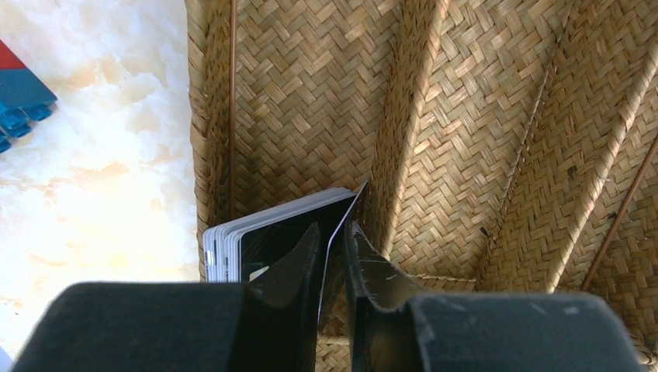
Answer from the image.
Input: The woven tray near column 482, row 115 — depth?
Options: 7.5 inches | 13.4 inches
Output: 7.5 inches
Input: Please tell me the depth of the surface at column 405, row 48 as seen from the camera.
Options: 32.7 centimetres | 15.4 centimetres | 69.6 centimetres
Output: 15.4 centimetres
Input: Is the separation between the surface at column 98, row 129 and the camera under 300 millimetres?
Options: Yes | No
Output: Yes
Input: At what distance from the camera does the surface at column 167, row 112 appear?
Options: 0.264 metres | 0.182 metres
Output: 0.182 metres
